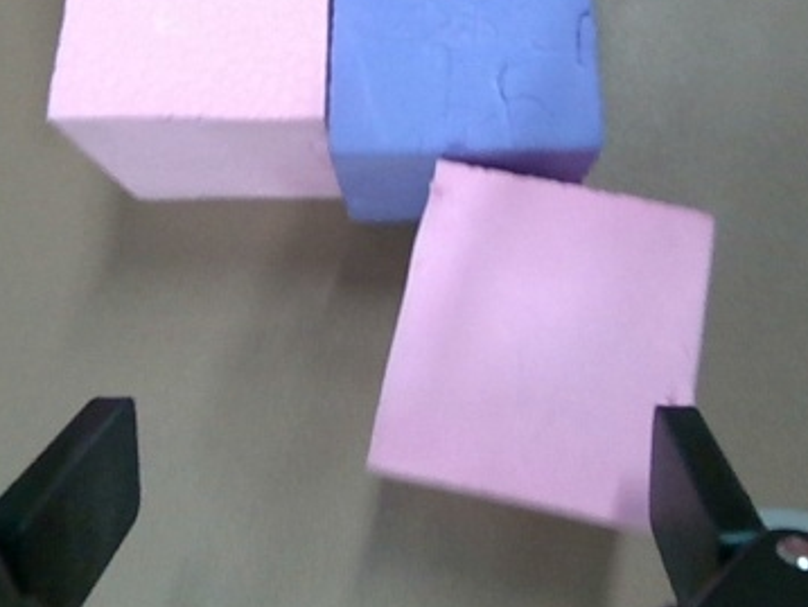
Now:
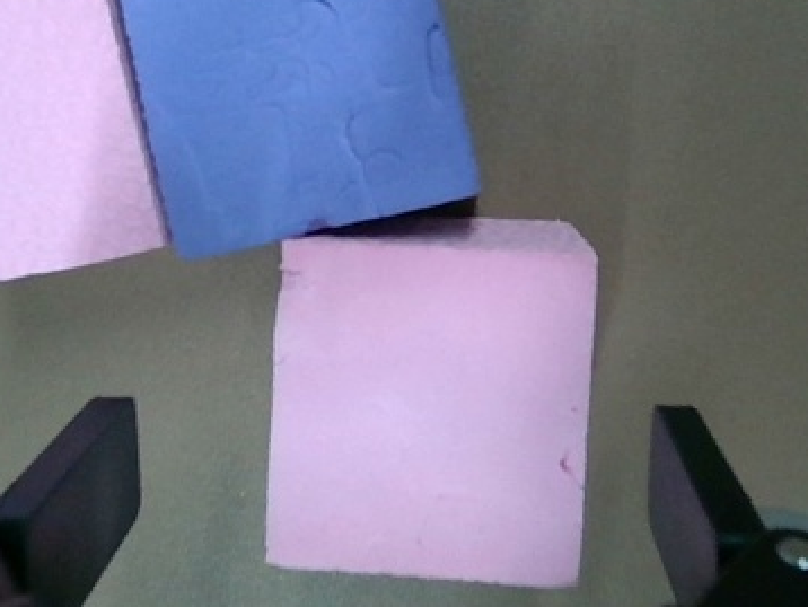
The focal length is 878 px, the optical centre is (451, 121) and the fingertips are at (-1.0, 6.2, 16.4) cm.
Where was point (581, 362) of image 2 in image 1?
[695, 307]
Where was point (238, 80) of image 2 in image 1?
[416, 21]
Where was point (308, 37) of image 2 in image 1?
[481, 1]
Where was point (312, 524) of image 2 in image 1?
[419, 431]
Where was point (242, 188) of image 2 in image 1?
[401, 103]
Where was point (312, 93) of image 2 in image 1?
[476, 43]
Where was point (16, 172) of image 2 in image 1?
[216, 35]
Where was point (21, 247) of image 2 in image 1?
[201, 93]
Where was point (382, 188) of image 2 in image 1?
[521, 126]
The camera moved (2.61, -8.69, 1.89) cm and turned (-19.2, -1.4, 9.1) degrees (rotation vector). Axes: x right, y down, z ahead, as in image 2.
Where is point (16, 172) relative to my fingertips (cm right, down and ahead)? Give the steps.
Match in image 1: (216, 35)
Lens distortion: small
Without the rotation = (216, 35) rotated by (19.2, 1.4, -9.1) degrees = (183, -240)
Disparity in y = -240 - 172 = -412 px
Pixels from centre = -240 - 121 = -361 px
Depth = (focal length × move down - pixels from centre × move ahead) / disparity = (878 × (-8.69) - (-361) × 1.89) / (-412) = (-7629.82 - (-682.29)) / (-412) = -6947.53 / (-412) = 16.9 cm
Right of the camera = (x - centre x) × depth / focal length = (16 - 451) × 16.9 / 878 = -8.4 cm
Down from the camera = (y - centre y) × depth / focal length = (172 - 121) × 16.9 / 878 = 1.0 cm
Offset = (right, down, depth) - fingertips = (-8.4, 1.0, 16.9) - (-1.0, 6.2, 16.4) = (-7.4, -5.2, 0.5) cm
If I closed now, would that point be between the fingertips? no
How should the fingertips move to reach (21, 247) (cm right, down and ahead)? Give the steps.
Match in image 1: (201, 93)
Lens distortion: small
Without the rotation = (201, 93) rotated by (19.2, 1.4, -9.1) degrees = (184, -172)
Disparity in y = -172 - 247 = -419 px
Pixels from centre = -172 - 121 = -293 px
Depth = (focal length × move down - pixels from centre × move ahead) / disparity = (878 × (-8.69) - (-293) × 1.89) / (-419) = (-7629.82 - (-553.77)) / (-419) = -7076.05 / (-419) = 16.9 cm
Right of the camera = (x - centre x) × depth / focal length = (21 - 451) × 16.9 / 878 = -8.3 cm
Down from the camera = (y - centre y) × depth / focal length = (247 - 121) × 16.9 / 878 = 2.4 cm
Offset = (right, down, depth) - fingertips = (-8.3, 2.4, 16.9) - (-1.0, 6.2, 16.4) = (-7.3, -3.8, 0.5) cm
If I closed now, would that point be between the fingertips? no
